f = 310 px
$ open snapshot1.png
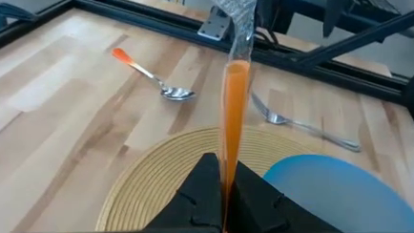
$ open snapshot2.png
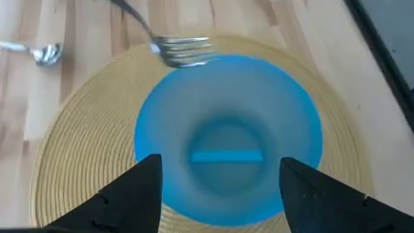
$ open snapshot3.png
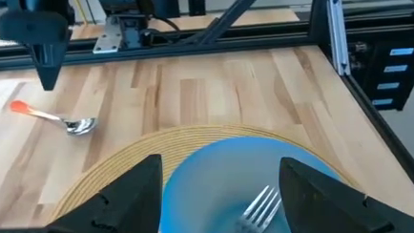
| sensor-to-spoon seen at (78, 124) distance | 17.7 inches |
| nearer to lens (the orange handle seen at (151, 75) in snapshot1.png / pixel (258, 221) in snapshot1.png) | pixel (258, 221) in snapshot1.png |
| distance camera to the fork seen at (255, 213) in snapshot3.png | 13.2 inches |
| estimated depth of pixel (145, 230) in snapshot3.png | 3.2 inches |
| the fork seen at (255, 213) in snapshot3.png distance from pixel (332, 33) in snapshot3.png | 14.7 inches |
